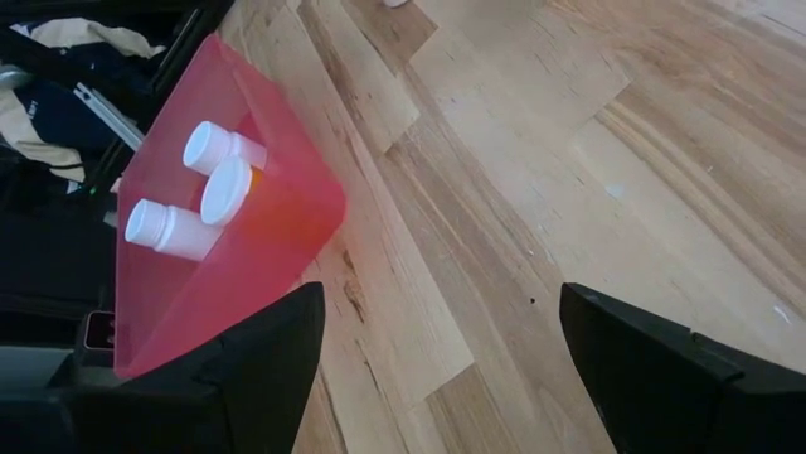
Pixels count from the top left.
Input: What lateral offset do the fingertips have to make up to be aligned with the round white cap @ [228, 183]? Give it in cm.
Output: Left: 11.8 cm
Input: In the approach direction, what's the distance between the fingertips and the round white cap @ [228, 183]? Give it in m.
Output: ~0.140 m
